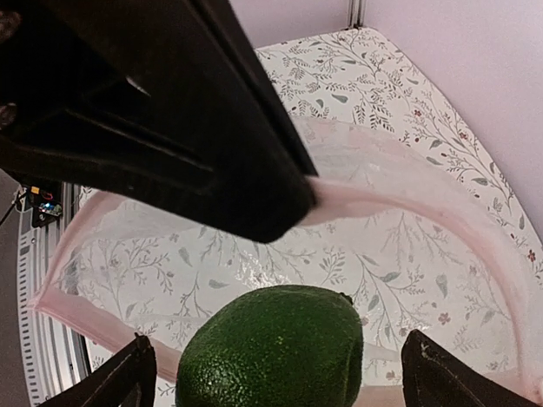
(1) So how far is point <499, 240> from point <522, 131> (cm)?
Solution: 17.8
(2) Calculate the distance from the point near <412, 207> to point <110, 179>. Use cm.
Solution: 40.9
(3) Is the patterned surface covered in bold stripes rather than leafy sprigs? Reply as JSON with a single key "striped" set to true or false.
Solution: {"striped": false}
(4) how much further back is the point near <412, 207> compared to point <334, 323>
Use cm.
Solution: 30.2
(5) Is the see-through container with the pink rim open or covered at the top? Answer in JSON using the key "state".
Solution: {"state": "open"}
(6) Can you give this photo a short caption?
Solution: Gripper over a green vegetable
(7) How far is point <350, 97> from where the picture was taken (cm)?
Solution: 49.5
